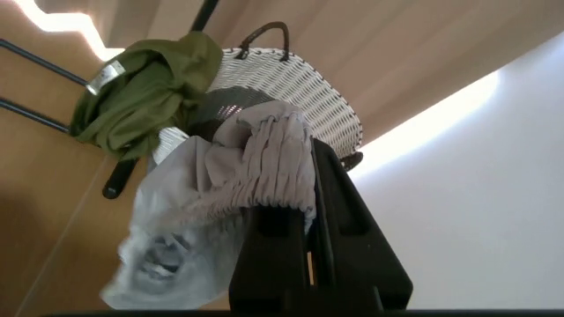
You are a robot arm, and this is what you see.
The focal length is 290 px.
### Need to know how much deeper point 434,207 is than point 37,183. Tell me briefly.
Looks like 8.9 inches.

### How far off is point 250,23 from point 37,183? Tell me briefly.
25.8 inches

### Looking at this photo, what's the depth of point 62,285? Tell me briefly.
Around 23.3 inches.

### ok so point 44,238 and point 459,195, which one is further away from the camera in this shot
Tell me briefly.
Farther: point 459,195

### Estimate the real-world distance between point 44,238 and point 459,195. Answer in a sentence.
They're about 40.1 inches apart.

### In this picture, how far from the camera is point 250,23? Tell me briefly.
32.0 inches, roughly.

### Under 20 inches from the camera, point 504,33? Answer yes or no.
No.

### How distant is point 504,33 from point 62,285? Tell me briefly.
47.8 inches or so.

